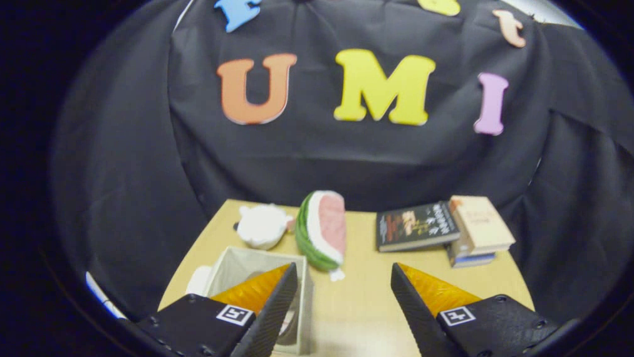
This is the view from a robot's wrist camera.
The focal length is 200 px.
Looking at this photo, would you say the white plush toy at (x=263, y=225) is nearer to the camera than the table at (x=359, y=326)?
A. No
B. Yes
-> A
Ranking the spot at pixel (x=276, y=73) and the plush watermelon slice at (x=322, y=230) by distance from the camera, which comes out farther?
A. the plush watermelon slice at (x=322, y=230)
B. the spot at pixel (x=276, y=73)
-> B
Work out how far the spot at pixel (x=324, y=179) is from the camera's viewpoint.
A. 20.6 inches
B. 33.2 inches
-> B
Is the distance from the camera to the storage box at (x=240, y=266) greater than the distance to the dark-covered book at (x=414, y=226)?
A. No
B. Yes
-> A
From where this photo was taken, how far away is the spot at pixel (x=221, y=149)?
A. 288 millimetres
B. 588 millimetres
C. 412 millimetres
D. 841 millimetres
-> D
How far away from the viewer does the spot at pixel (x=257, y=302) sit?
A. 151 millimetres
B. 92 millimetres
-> B
